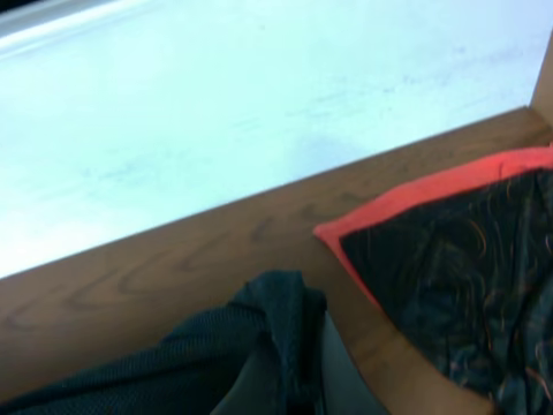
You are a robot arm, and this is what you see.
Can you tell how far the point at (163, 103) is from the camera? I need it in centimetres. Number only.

52.3

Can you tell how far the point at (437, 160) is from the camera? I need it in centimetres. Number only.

63.1

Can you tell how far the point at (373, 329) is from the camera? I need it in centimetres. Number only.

48.7

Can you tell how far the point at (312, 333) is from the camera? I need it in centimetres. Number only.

8.1

